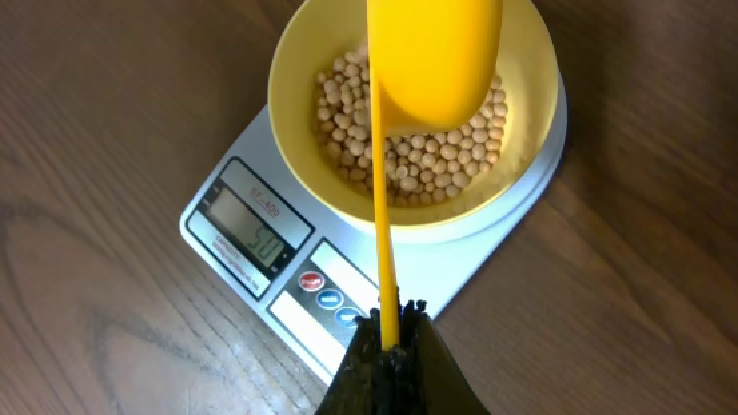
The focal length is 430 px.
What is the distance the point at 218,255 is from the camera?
25.9cm

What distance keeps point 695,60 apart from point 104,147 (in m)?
0.373

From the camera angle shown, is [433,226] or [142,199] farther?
[142,199]

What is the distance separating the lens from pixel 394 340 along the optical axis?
83 mm

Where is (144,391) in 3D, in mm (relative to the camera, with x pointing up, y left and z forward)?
(-116, 141, 278)

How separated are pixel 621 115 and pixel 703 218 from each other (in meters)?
0.069

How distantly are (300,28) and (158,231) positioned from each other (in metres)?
0.172

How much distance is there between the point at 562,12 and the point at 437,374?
251mm

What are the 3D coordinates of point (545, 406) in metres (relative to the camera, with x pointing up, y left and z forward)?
(-0.107, -0.095, 0.230)

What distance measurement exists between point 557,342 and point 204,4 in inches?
12.19

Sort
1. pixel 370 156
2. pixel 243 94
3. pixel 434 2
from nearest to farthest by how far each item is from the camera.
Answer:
pixel 434 2 < pixel 370 156 < pixel 243 94

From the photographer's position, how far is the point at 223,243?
25.8 centimetres

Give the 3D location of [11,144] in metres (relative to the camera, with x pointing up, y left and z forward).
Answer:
(0.045, 0.258, 0.318)

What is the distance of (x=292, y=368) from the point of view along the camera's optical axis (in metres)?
0.260

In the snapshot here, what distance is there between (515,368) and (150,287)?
23.0 cm

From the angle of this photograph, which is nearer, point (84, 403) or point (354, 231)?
point (354, 231)

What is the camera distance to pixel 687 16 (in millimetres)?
234

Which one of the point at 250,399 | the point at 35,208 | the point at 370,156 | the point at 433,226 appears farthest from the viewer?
the point at 35,208

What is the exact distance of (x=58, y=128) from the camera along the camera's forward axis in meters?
0.311

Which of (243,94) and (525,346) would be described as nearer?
(525,346)

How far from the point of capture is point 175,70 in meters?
0.297

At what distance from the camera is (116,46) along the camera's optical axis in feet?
1.012

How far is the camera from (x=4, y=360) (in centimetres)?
30.0
